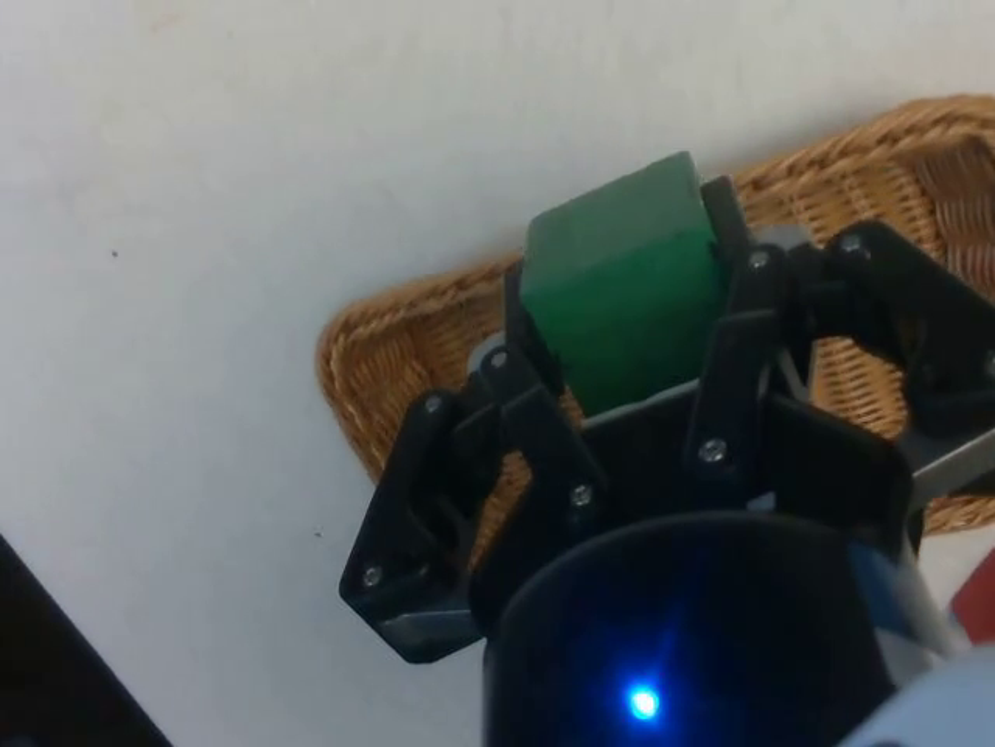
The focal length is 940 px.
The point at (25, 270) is 0.0 cm above the tabletop.
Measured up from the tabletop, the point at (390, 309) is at 6.5 cm.
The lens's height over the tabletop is 41.9 cm.
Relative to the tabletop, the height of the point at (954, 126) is 6.3 cm.
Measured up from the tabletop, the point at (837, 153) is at 6.2 cm.
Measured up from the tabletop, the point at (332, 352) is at 6.8 cm.
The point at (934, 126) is 6.3 cm above the tabletop.
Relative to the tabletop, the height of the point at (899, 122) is 6.2 cm.
